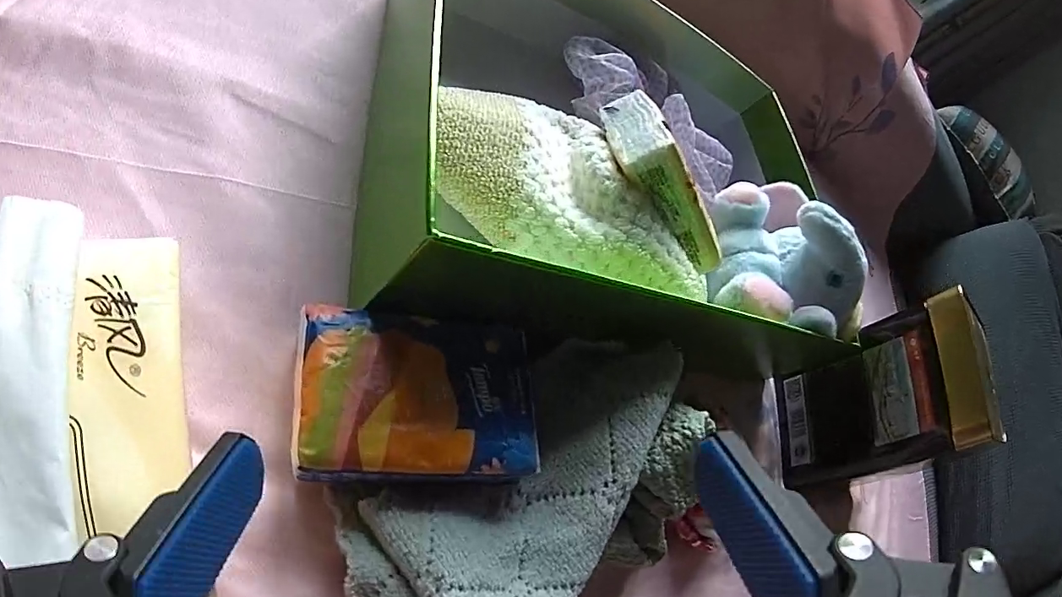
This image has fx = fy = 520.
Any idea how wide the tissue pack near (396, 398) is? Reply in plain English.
Probably around 4.9 centimeters.
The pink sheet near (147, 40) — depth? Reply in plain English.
Its depth is about 16.4 centimeters.
